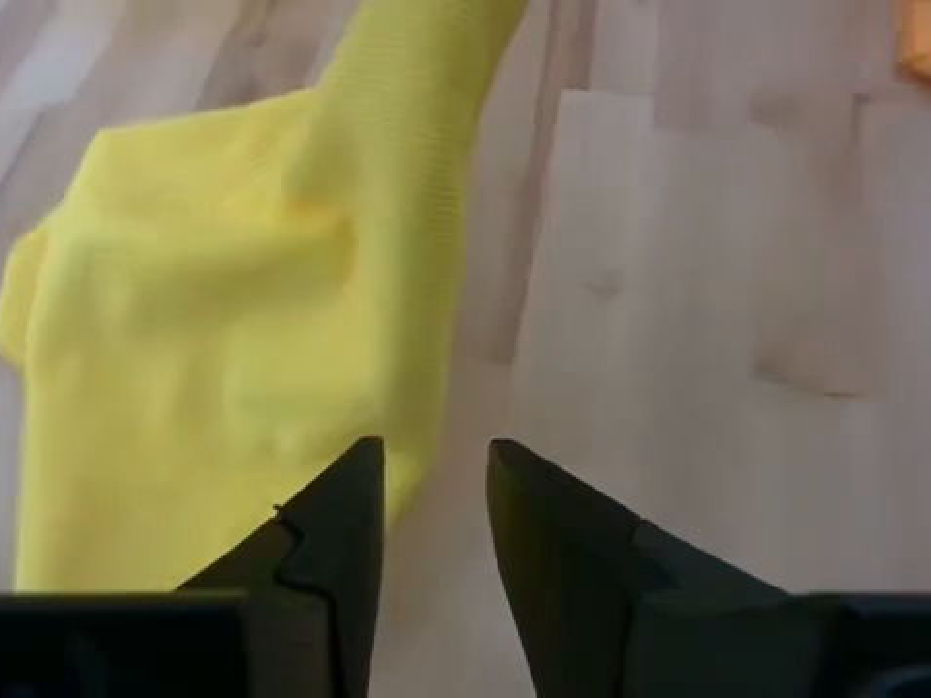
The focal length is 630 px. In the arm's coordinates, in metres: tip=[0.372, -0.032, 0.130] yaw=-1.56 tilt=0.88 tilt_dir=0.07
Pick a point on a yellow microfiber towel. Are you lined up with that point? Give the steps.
Yellow microfiber towel: pixel (200, 359)
Spot straight below the gripper: (438, 591)
Gap right in the image: about -0.080 m
Gap up in the image: about 0.072 m
Image right, in the arm's axes = (cos(yaw), sin(yaw)) = (cos(-1.56), sin(-1.56)) = (0.011, -1.000)
Image up, in the arm's axes = (-sin(yaw), cos(yaw)) = (1.000, 0.011)
Move = gap right * image right + gap up * image up = -0.080 * (0.011, -1.000) + 0.072 * (1.000, 0.011) = (0.071, 0.081) m
New position = tip + move = (0.372, -0.032) + (0.071, 0.081) = (0.443, 0.049) m
Distance to move = sqrt(0.071^2 + 0.081^2) = 0.108 m
Lined up (within 0.02 m)? 0.108 >= 0.02, so no
